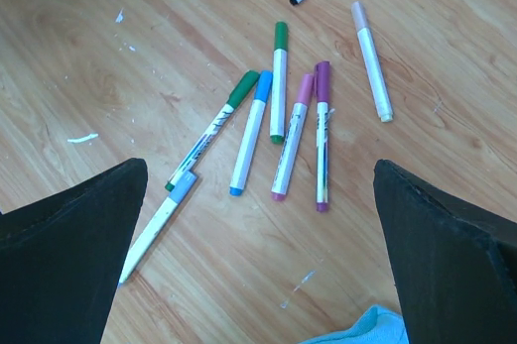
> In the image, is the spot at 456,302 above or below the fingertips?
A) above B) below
B
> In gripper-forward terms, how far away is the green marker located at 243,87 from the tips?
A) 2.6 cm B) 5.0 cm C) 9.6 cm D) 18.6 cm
D
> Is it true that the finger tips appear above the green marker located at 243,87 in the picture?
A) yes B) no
B
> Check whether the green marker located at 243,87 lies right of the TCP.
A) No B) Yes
A
